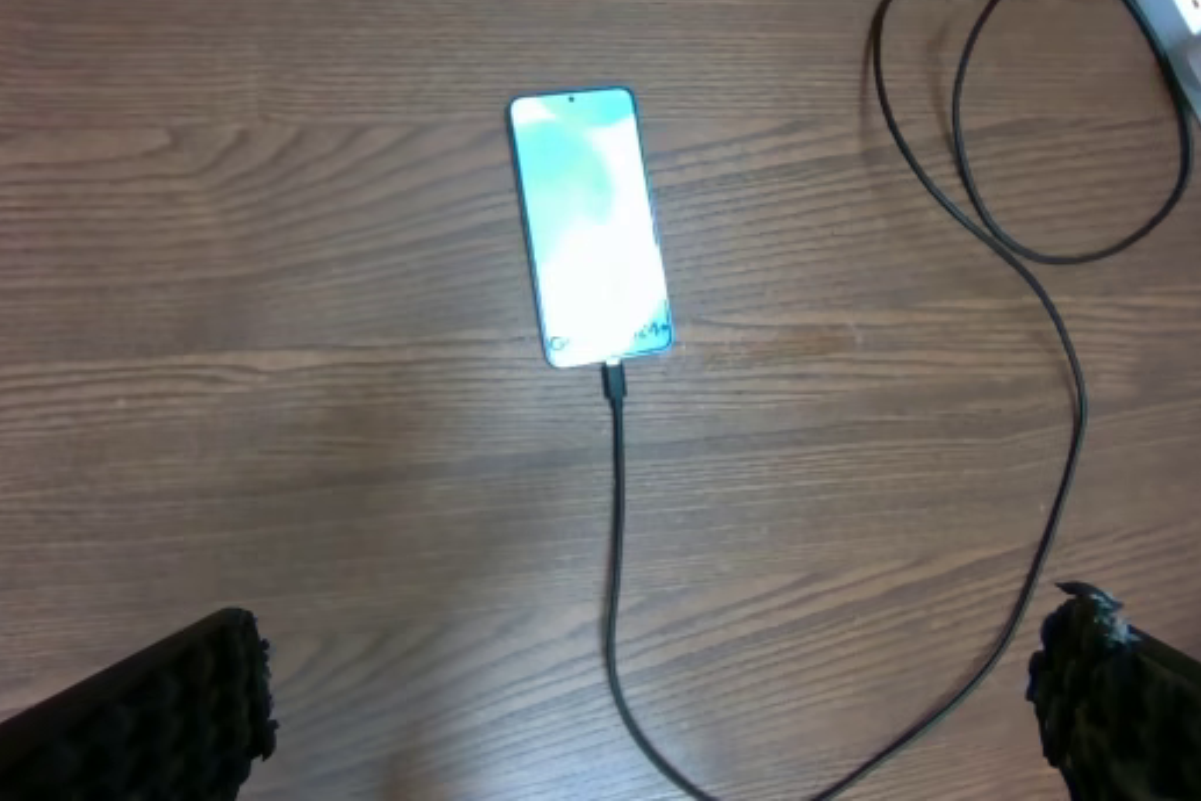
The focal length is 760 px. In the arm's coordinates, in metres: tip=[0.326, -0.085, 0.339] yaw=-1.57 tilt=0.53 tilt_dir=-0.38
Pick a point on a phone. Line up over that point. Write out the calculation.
Phone: pixel (574, 128)
Spot straight below the gripper: (502, 459)
Error right in the image ≈ 0.038 m
Error up in the image ≈ 0.192 m
Image right, in the arm's axes = (cos(yaw), sin(yaw)) = (cos(-1.57), sin(-1.57)) = (0.001, -1.000)
Image up, in the arm's axes = (-sin(yaw), cos(yaw)) = (1.000, 0.001)
Move = error right × image right + error up × image up = 0.038 × (0.001, -1.000) + 0.192 × (1.000, 0.001) = (0.192, -0.038) m
Target = tip + move = (0.326, -0.085) + (0.192, -0.038) = (0.518, -0.123) m
Distance to move = √(0.192² + (-0.038)²) = 0.196 m
Lined up before the move (within 0.02 m)? 0.196 ≥ 0.02, so no
